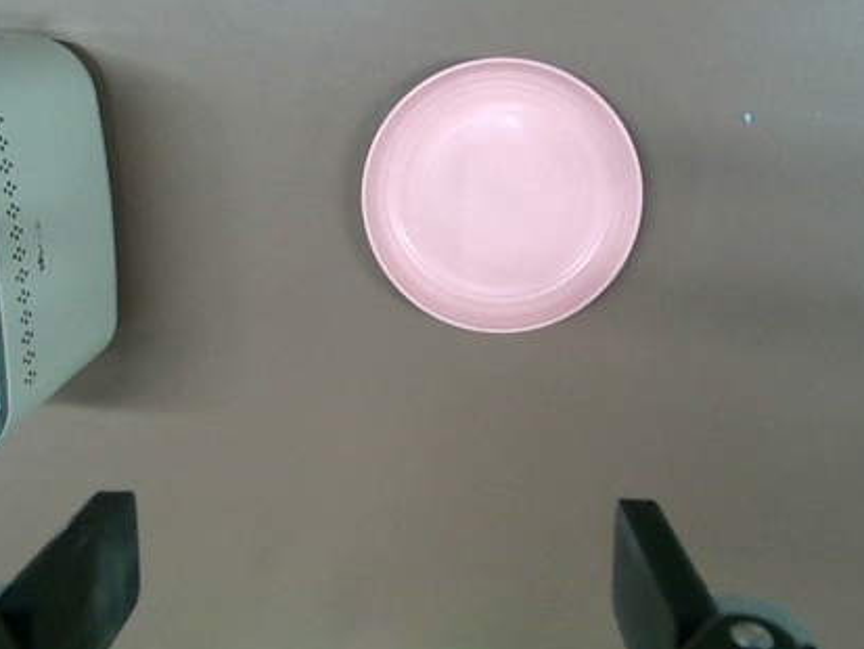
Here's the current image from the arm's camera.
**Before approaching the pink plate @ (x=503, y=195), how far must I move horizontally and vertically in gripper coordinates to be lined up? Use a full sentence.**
To center the pink plate @ (x=503, y=195) on the tool axis, the gripper moves 6.4 centimetres right and 5.4 centimetres up.

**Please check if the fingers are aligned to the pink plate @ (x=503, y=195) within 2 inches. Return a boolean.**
false

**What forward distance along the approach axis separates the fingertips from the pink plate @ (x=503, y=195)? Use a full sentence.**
Moving straight along its axis, the tool tip reaches the level of the pink plate @ (x=503, y=195) after 44.0 centimetres.

